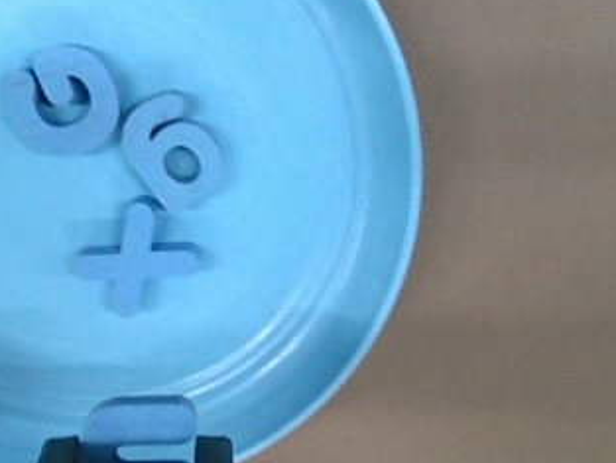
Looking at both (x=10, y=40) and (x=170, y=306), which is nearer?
(x=10, y=40)

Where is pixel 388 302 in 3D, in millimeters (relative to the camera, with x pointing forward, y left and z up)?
(225, -22, -20)

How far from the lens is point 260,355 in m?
0.244

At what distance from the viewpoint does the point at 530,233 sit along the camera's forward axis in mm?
257

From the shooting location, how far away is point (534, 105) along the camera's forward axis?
0.796ft

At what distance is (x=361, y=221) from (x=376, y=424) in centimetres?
8.3

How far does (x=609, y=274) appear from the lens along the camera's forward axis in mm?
265

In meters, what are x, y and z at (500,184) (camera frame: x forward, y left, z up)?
(0.250, -0.059, 0.015)

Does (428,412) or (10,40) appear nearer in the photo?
(10,40)

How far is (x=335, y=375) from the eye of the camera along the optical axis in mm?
232

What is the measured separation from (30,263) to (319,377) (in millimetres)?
96

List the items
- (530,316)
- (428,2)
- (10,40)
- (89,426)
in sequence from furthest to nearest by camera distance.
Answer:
(530,316)
(428,2)
(10,40)
(89,426)

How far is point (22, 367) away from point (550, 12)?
0.648 feet

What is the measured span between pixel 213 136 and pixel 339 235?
1.89 inches

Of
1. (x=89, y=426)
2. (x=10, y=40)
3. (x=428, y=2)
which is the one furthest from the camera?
(x=428, y=2)

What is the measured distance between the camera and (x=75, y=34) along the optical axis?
0.688 ft

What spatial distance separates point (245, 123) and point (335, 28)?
0.038 metres

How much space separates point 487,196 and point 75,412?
0.151 m

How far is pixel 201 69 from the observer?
0.714 ft

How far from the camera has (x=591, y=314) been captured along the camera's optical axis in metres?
0.269

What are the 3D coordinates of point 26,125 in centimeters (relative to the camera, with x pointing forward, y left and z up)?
(21.1, 8.2, 3.1)

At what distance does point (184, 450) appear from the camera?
15.6 centimetres
